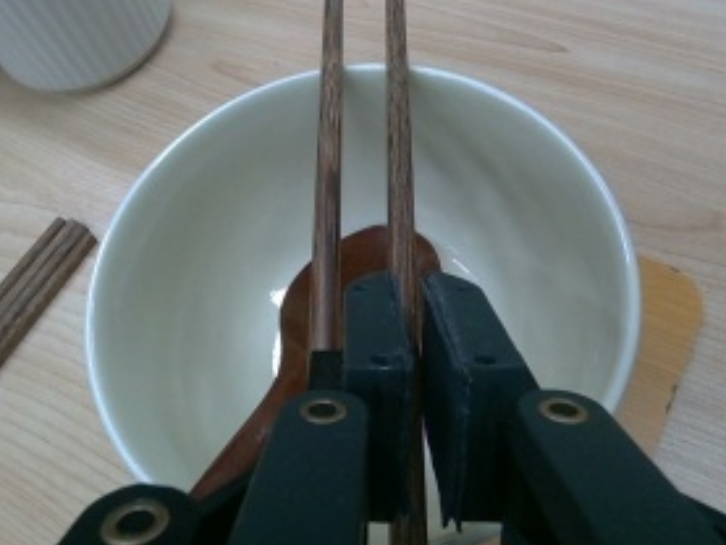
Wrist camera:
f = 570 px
Q: Less than 45 millimeters between the lens and the point at (397, 360)? Answer yes or no.
A: no
Q: Depth to the white bowl at pixel (197, 231), please. Answer in a sentence.
A: I'd estimate 159 millimeters.
Q: What's the 3D distance the white bowl at pixel (197, 231) to the wooden coaster at pixel (669, 323)? Tell me briefly.
A: About 145 millimeters, straight-line.
Q: If I'm looking through this camera, how far away is the wooden coaster at pixel (669, 323)? Answer in a sentence.
A: It's roughly 177 millimeters from the lens.
Q: camera to the point at (98, 307) distance pls
Tell me briefly.
A: Close to 129 millimeters.
Q: Between the point at (504, 19) and the brown wooden spoon at pixel (368, 250), which is at greater depth? Answer in a sentence.
A: It's the point at (504, 19).
